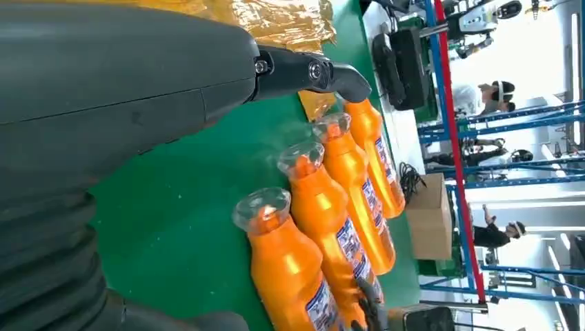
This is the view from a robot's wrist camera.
the surface at 354,274/the surface at 270,272 closer to camera	The surface at 270,272.
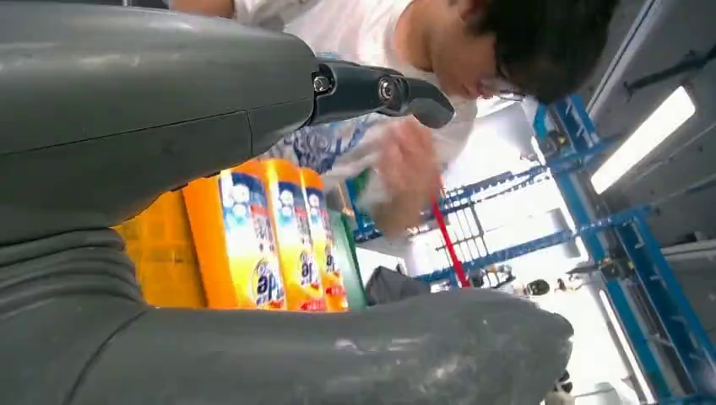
the surface at 518,283/the surface at 197,281 closer to camera	The surface at 197,281.
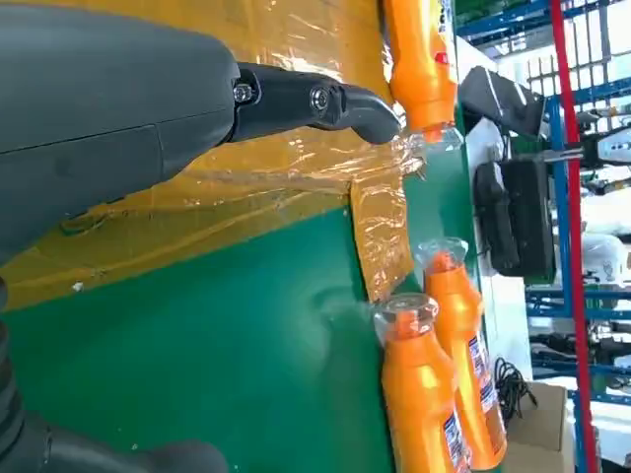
the surface at 457,339/the surface at 268,144 closer to camera	The surface at 268,144.
